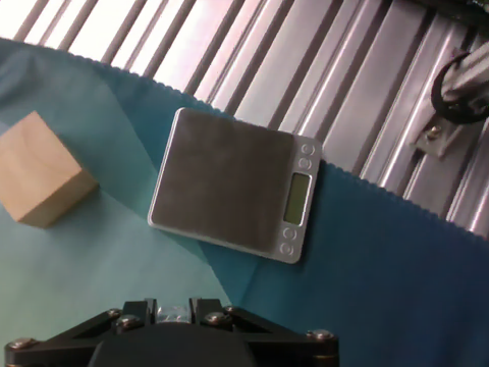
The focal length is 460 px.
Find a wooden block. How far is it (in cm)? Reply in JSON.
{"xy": [33, 174], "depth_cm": 33.5}
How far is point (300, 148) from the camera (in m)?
0.380
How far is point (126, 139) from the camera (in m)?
0.397
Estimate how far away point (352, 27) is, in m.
0.419
